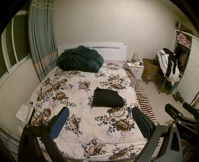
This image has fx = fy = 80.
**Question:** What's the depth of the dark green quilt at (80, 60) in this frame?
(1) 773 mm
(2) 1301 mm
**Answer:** (2)

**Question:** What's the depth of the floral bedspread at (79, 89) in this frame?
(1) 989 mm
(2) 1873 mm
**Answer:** (1)

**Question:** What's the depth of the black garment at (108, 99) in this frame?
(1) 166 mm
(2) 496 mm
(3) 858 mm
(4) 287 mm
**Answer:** (3)

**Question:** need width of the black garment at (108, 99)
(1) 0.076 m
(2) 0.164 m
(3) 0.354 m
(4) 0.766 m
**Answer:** (3)

